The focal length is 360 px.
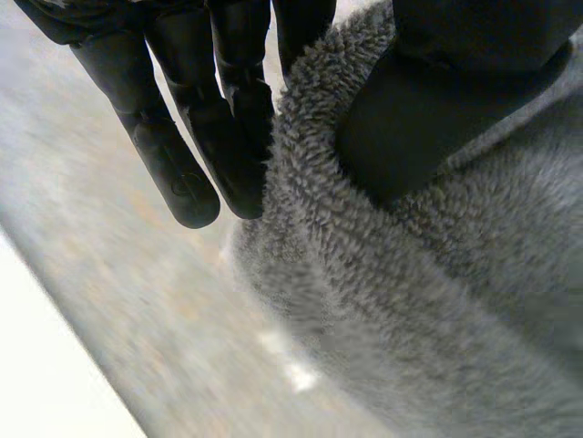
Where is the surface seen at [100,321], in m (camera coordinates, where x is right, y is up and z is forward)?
(-0.329, -0.171, 0.609)

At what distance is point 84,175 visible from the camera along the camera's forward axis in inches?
25.39

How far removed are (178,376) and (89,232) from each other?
0.969ft

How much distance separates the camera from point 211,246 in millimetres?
605

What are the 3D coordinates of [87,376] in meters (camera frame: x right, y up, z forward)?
(-0.322, -0.243, 0.559)

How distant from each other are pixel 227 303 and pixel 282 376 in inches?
5.77

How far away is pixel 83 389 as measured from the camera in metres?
0.54

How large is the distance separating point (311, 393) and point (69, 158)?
59.2 centimetres

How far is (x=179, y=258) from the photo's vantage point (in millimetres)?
608

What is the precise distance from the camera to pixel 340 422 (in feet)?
1.81

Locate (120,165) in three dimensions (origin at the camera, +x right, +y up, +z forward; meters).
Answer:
(-0.308, 0.101, 0.639)

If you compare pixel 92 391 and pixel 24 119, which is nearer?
pixel 92 391

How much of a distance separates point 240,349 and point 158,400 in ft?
0.53

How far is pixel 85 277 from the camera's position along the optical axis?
62.2cm

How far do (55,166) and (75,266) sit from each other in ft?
0.63

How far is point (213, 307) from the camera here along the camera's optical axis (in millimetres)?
592

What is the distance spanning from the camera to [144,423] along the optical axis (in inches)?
22.86

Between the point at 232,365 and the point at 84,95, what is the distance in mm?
559

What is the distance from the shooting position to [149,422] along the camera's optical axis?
58.0 cm
